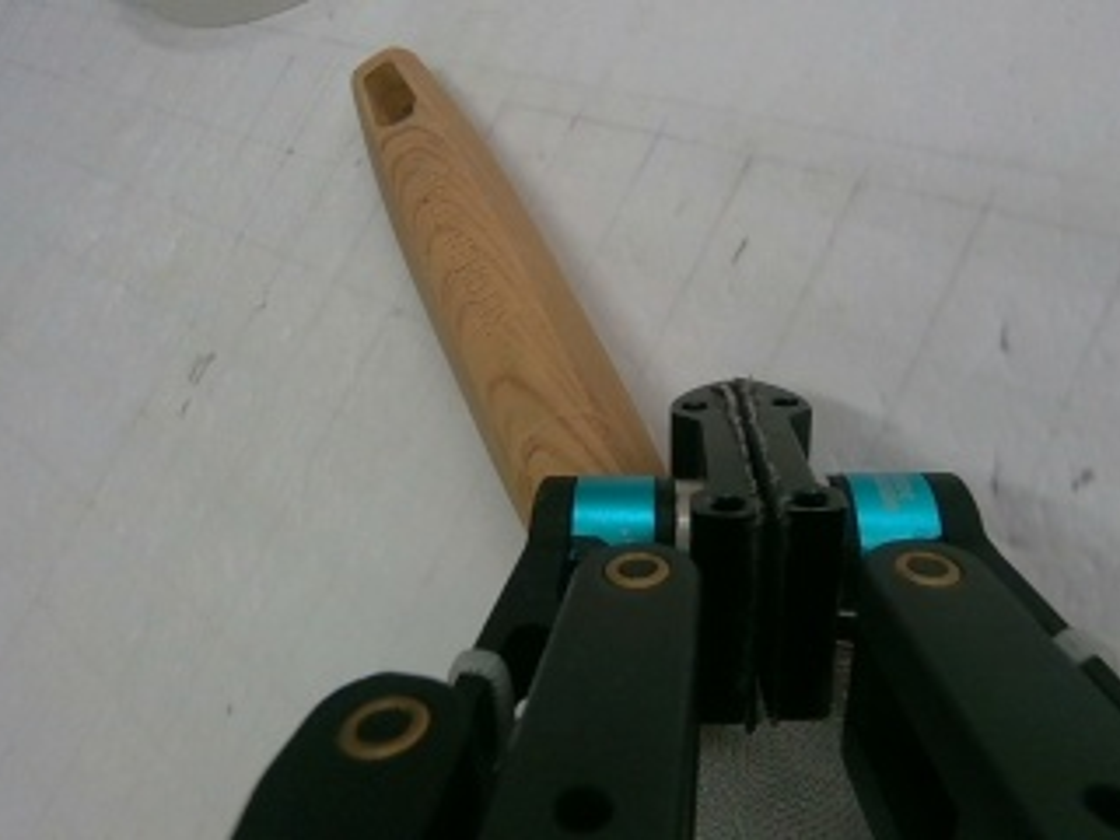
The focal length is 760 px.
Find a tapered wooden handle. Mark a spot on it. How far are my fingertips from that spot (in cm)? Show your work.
Where the fingertips would meet: at (713, 463), depth ≈ 11.2 cm
Tapered wooden handle: at (481, 288), depth ≈ 13.2 cm
Forward = object depth - fingertip depth = 13.2 - 11.2 = 2.0 cm
Right of the fingertips ≈ -3.9 cm
Down from the fingertips ≈ -2.9 cm
Distance = sqrt(forward^2 + right^2 + down^2) = sqrt(2.0^2 + (-3.9)^2 + (-2.9)^2) = 5.3 cm
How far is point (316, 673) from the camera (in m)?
0.133
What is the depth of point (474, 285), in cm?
13.3
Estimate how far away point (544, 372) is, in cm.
11.3
